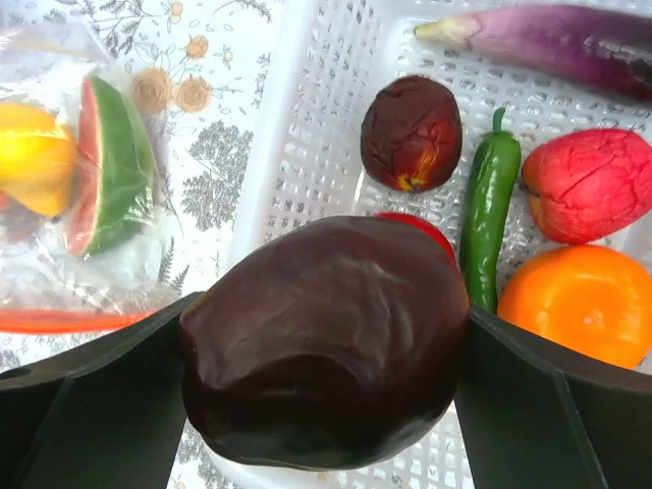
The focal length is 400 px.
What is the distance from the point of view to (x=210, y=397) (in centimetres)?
9.1

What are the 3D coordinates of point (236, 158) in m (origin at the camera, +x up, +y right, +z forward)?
(0.074, -0.073, 0.325)

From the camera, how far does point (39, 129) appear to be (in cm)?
29.7

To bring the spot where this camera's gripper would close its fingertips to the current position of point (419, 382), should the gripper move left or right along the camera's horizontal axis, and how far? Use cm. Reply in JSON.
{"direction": "right", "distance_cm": 2.3}

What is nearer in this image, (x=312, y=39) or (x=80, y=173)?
(x=312, y=39)

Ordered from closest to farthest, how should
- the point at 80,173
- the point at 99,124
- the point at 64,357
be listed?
the point at 64,357, the point at 99,124, the point at 80,173

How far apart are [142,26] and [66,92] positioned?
0.093 meters

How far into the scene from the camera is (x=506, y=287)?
0.249m

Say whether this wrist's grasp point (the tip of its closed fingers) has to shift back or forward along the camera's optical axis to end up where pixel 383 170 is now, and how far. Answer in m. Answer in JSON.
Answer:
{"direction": "forward", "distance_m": 0.094}

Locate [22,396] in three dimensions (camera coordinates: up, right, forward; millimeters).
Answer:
(-22, -45, 58)

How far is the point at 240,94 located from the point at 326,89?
111 millimetres

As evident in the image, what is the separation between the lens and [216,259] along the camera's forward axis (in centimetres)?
33.3

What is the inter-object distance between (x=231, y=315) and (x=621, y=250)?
0.272 m

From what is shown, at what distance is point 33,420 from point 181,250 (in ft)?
0.954

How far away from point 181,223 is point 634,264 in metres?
0.318

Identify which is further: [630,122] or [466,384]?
[630,122]

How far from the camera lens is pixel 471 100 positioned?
281 millimetres

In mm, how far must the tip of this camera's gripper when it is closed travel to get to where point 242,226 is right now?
84

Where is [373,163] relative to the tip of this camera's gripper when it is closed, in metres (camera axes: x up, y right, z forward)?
(0.071, 0.030, 0.096)

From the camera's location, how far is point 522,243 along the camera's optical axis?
277 mm

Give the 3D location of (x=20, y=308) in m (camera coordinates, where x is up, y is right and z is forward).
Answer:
(-0.057, -0.294, 0.380)

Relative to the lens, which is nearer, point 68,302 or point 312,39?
point 312,39

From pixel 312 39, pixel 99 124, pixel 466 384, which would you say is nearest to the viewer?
pixel 466 384

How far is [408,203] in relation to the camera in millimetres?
293

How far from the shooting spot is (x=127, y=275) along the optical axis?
35.2 cm

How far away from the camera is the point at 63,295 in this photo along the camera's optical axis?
36.9 cm

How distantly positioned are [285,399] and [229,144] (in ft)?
0.900
